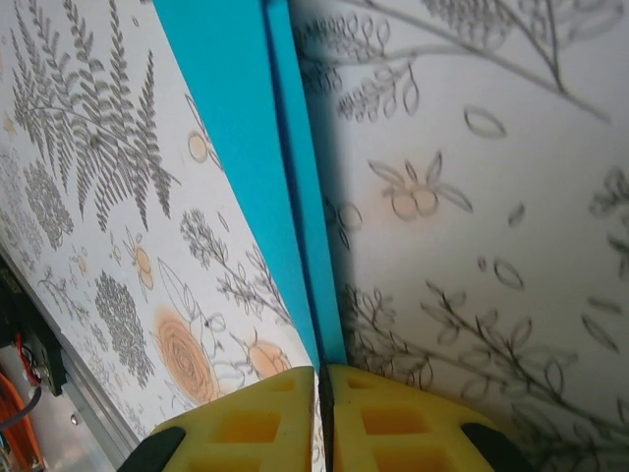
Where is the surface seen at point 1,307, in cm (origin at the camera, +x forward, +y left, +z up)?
(34.4, 28.7, -6.5)

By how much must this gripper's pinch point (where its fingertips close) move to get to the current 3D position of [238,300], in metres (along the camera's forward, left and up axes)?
(0.020, 0.024, 0.017)

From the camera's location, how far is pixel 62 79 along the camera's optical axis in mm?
153

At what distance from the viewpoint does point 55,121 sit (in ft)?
0.564

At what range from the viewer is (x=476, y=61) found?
2.15 inches

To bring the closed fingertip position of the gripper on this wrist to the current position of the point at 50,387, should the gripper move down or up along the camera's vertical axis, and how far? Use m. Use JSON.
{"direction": "down", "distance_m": 0.099}

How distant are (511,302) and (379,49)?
0.153 feet

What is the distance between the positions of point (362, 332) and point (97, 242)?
15.0 cm

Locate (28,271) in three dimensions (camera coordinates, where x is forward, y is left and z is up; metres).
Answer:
(0.307, 0.233, -0.029)

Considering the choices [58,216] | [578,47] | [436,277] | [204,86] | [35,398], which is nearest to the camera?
[578,47]

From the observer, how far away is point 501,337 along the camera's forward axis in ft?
0.209

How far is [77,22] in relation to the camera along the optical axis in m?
0.131

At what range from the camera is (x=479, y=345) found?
2.64 inches

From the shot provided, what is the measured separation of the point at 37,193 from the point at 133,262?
116 millimetres

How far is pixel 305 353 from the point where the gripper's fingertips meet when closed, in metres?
0.009

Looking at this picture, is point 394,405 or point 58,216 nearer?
point 394,405

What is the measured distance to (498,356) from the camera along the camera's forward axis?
0.065 metres

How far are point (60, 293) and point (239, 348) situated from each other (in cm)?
20.2

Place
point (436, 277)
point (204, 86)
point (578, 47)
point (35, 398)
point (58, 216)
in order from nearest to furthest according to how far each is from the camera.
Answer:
point (578, 47) < point (436, 277) < point (204, 86) < point (58, 216) < point (35, 398)

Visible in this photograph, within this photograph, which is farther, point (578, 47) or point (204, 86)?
point (204, 86)

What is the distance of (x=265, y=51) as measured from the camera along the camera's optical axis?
0.075 metres

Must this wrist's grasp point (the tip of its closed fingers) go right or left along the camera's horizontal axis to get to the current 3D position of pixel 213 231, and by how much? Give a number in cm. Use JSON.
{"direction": "left", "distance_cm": 3.1}

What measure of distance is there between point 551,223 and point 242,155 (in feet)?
0.206

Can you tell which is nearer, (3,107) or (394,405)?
(394,405)

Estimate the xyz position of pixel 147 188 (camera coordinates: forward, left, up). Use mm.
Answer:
(131, 58, 16)

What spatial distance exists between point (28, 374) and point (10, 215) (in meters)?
0.185

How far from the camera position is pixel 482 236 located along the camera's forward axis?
0.061 metres
